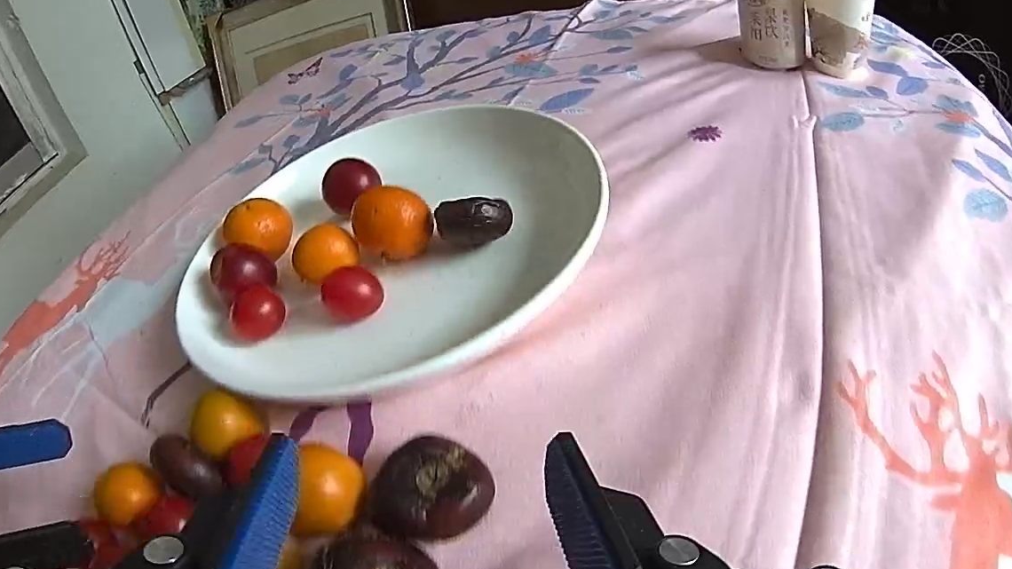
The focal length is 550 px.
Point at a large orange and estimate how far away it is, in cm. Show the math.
Position in the image: (393, 225)
Endpoints: (352, 207), (430, 237)
Span in pixels = sqrt((430 - 352)^2 + (237 - 207)^2) = 84 px
Real span: about 4.6 cm
Distance from the camera = focal length * real span / span in pixels = 550 * 4.6 / 84 = 30.1 cm
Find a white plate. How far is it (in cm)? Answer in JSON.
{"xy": [453, 304], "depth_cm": 27.6}
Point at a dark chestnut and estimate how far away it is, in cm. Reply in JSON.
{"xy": [432, 488], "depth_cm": 18.8}
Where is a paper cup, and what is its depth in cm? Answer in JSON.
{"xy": [837, 0], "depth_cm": 29.8}
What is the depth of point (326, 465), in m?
0.196
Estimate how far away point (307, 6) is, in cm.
128.8
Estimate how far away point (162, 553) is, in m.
0.075
